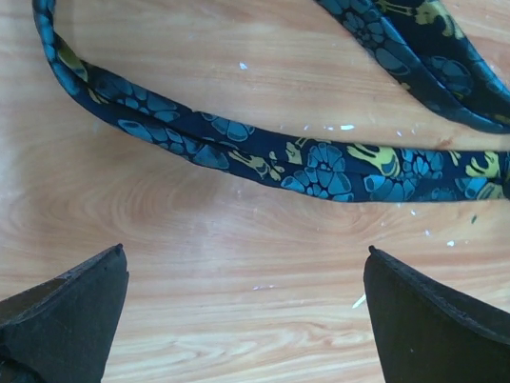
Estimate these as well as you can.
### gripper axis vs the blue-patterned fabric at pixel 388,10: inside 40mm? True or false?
false

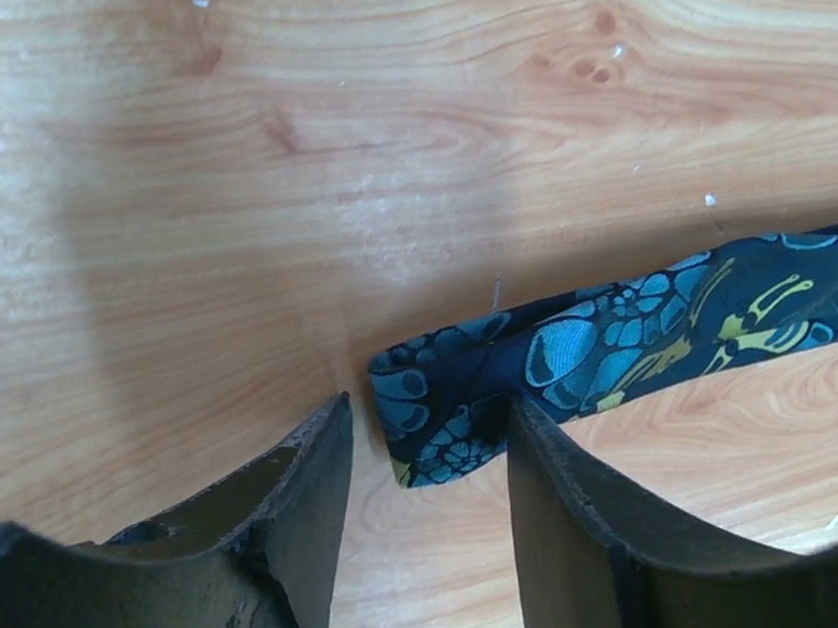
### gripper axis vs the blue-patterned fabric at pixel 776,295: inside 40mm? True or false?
false

